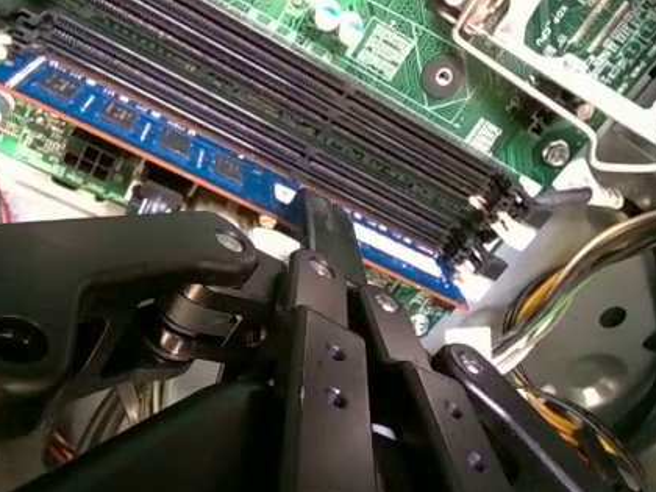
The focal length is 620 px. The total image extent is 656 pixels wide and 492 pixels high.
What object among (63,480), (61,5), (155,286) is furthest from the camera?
(61,5)

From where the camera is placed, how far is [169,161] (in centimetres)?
15.0

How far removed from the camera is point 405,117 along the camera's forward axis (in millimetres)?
175

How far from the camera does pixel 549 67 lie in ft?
0.527

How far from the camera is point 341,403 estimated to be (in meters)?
0.084

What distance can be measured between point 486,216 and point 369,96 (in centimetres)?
5.1

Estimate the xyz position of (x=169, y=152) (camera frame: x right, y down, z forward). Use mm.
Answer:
(-40, -24, 153)

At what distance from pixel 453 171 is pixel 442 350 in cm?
7.5

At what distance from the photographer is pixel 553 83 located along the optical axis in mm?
172

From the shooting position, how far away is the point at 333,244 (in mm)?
144

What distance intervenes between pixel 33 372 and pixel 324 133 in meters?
0.128

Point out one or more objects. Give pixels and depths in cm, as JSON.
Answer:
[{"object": "ram", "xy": [150, 131], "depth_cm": 15.4}]

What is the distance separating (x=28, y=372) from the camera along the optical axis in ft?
0.209

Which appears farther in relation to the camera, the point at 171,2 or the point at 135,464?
the point at 171,2

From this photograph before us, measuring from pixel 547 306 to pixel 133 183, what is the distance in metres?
0.139

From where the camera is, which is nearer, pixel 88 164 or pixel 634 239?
pixel 88 164

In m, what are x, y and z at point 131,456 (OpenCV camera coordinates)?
(-0.021, 0.023, 0.066)

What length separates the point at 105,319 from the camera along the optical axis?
91 millimetres
